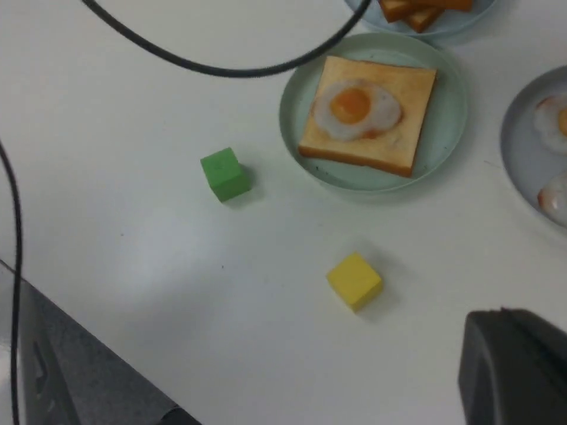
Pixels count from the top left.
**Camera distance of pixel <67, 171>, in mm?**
Pixel <67, 171> sits about 608 mm away.

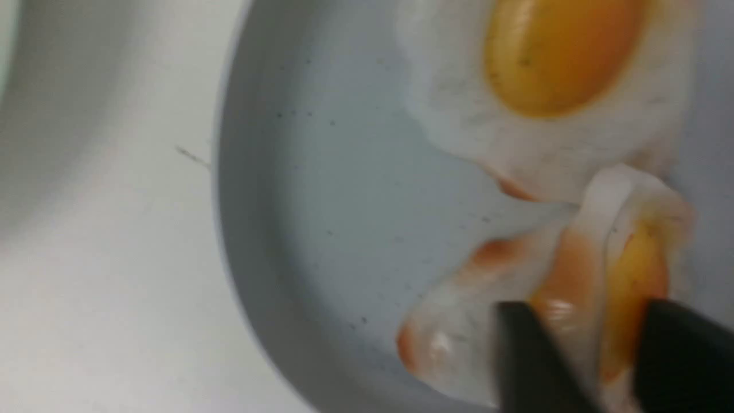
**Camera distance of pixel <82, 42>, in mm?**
Pixel <82, 42> sits about 105 mm away.

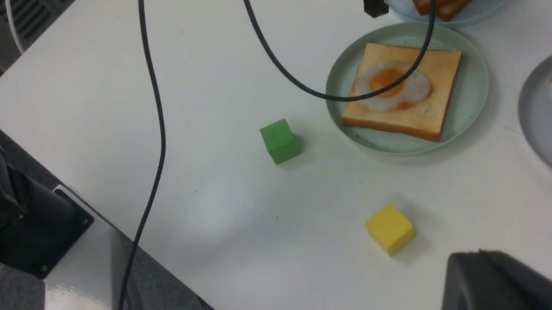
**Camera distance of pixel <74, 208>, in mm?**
Pixel <74, 208> sits about 609 mm away.

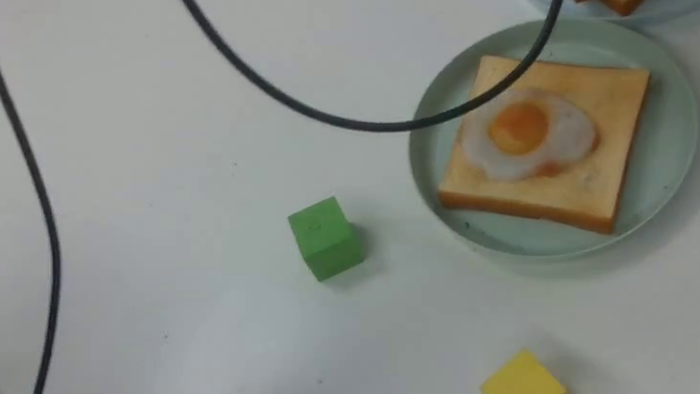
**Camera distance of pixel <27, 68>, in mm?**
Pixel <27, 68> sits about 772 mm away.

